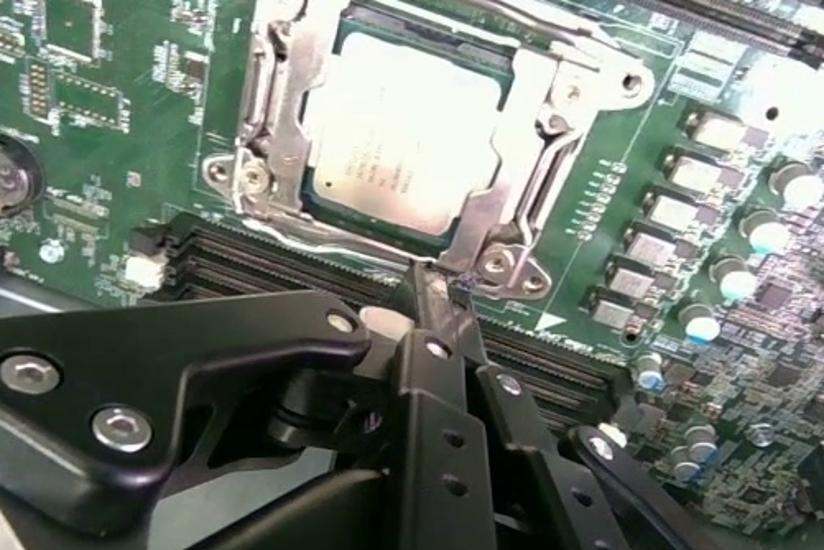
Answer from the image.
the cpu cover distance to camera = 6.7 inches
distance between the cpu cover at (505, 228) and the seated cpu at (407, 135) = 1.4 inches
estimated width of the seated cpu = 1.8 inches
